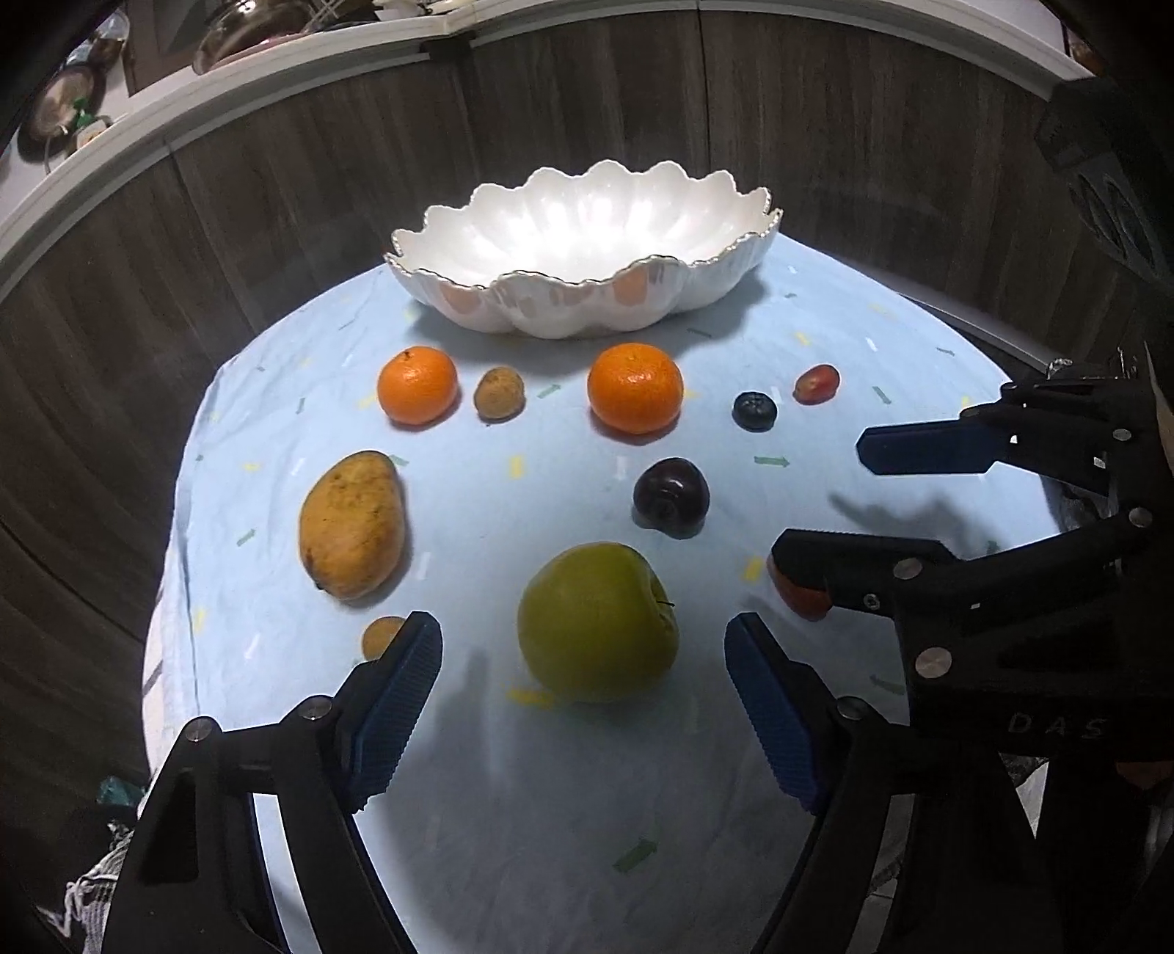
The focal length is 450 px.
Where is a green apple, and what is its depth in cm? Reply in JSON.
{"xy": [596, 624], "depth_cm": 11.0}
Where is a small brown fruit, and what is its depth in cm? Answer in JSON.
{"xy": [499, 395], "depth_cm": 22.1}
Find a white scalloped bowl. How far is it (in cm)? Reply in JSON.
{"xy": [605, 249], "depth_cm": 34.7}
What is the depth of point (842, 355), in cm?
23.2
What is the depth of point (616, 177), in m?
0.352
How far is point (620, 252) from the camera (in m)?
0.339
